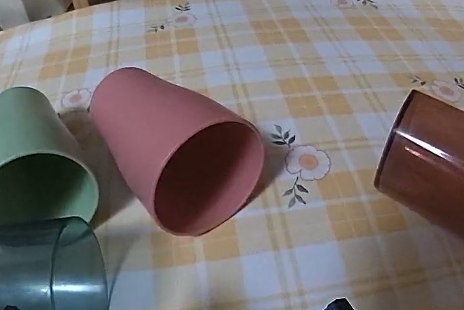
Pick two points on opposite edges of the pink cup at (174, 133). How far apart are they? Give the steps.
Real span ≈ 11.3 cm
Endpoints: (123, 68), (235, 212)
Span in the image = √((235 − 123)² + (212 − 68)²) = 182 px
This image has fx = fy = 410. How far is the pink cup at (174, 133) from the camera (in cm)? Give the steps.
Distance from the camera = focal length × real span ÷ span in the image = 410 × 11.3 ÷ 182 = 25.5 cm
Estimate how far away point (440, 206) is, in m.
0.191
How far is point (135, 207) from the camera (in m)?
0.249
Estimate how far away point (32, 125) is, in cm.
21.4
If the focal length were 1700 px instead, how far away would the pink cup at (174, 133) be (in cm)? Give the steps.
Distance from the camera = focal length × real span ÷ span in the image = 1700 × 11.3 ÷ 182 = 105.5 cm
